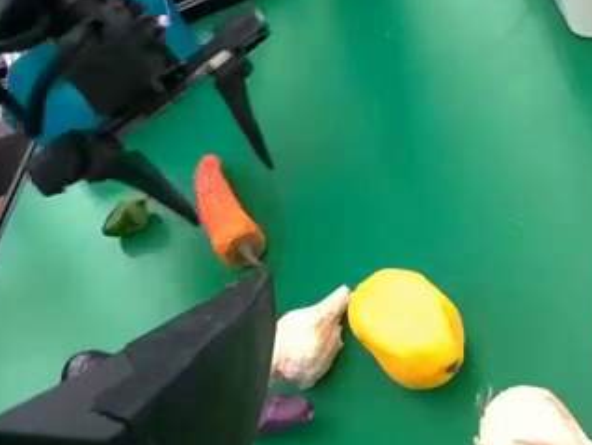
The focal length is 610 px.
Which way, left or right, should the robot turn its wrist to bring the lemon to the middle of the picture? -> Right.
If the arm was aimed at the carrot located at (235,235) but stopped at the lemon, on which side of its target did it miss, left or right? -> Right.
